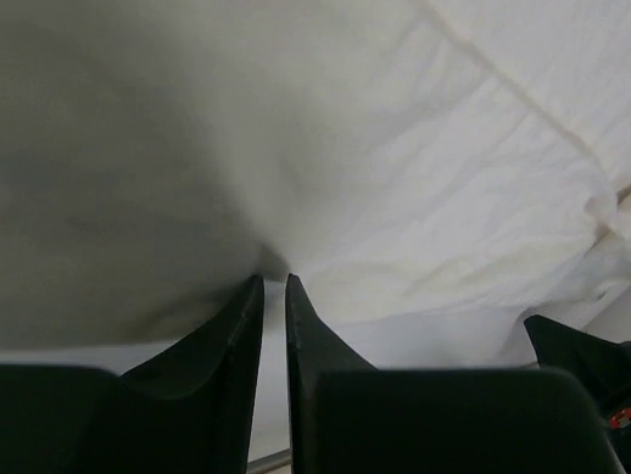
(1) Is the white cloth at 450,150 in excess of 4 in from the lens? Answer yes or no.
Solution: yes
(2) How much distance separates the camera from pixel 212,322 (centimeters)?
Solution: The camera is 10.2 cm from pixel 212,322.
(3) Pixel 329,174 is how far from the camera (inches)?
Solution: About 5.2 in.
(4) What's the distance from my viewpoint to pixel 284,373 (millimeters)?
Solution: Roughly 76 mm.
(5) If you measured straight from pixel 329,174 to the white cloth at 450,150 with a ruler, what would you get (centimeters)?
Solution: 5.0 cm or so.
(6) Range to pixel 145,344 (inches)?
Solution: It's about 5.2 in away.
